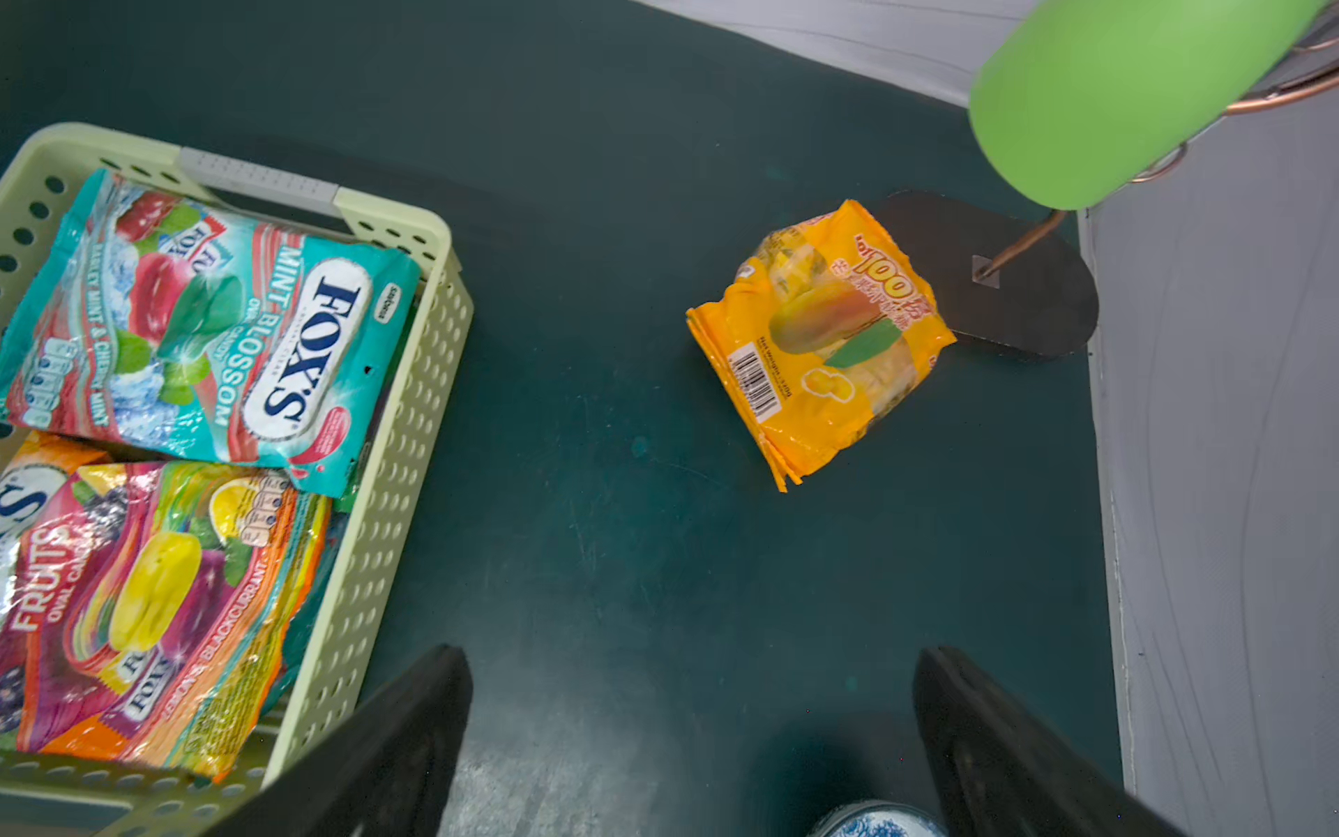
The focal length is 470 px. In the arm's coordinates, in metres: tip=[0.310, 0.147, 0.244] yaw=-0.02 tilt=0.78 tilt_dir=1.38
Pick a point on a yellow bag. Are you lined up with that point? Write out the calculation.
Yellow bag: pixel (819, 341)
Going straight down, the gripper lands at: (630, 600)
Offset right in the image ≈ 0.125 m
Offset up in the image ≈ 0.164 m
Image right, in the arm's axes = (cos(yaw), sin(yaw)) = (cos(-0.02), sin(-0.02)) = (1.000, -0.020)
Image up, in the arm's axes = (-sin(yaw), cos(yaw)) = (0.020, 1.000)
Move = offset right * image right + offset up * image up = 0.125 * (1.000, -0.020) + 0.164 * (0.020, 1.000) = (0.128, 0.162) m
Target = tip + move = (0.310, 0.147) + (0.128, 0.162) = (0.438, 0.309) m
Distance to move = sqrt(0.128^2 + 0.162^2) = 0.206 m
Lined up (within 0.02 m)? 0.206 >= 0.02, so no
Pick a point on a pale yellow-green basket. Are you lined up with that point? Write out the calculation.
Pale yellow-green basket: pixel (406, 464)
Going straight down, the gripper lands at: (630, 600)
Offset right in the image ≈ -0.134 m
Offset up in the image ≈ 0.072 m
Image right, in the arm's axes = (cos(yaw), sin(yaw)) = (cos(-0.02), sin(-0.02)) = (1.000, -0.020)
Image up, in the arm's axes = (-sin(yaw), cos(yaw)) = (0.020, 1.000)
Move = offset right * image right + offset up * image up = -0.134 * (1.000, -0.020) + 0.072 * (0.020, 1.000) = (-0.133, 0.075) m
Target = tip + move = (0.310, 0.147) + (-0.133, 0.075) = (0.177, 0.222) m
Distance to move = sqrt((-0.133)^2 + 0.075^2) = 0.153 m
Lined up (within 0.02 m)? 0.153 >= 0.02, so no
